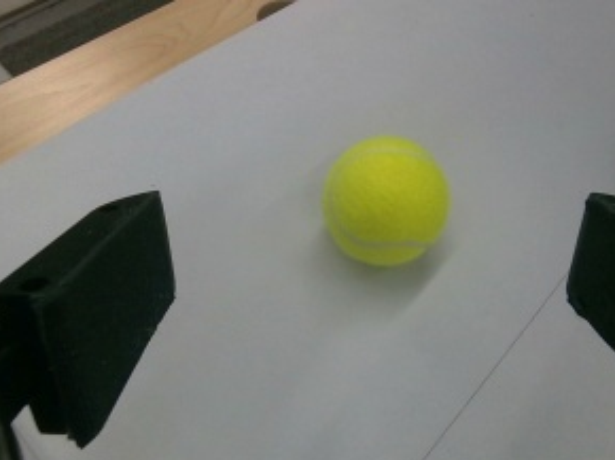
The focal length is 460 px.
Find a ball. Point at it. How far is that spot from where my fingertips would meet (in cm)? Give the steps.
Where the fingertips would meet: at (361, 234), depth ≈ 10.8 cm
Ball: at (384, 202), depth ≈ 21.5 cm
Forward = object depth - fingertip depth = 21.5 - 10.8 = 10.7 cm
Right of the fingertips ≈ 1.5 cm
Down from the fingertips ≈ -2.0 cm
Total distance = √(forward² + right² + down²) = √(10.7² + 1.5² + (-2.0)²) = 11.0 cm
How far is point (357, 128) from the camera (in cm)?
31.8
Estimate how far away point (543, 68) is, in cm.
36.4
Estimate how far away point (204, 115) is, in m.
0.317
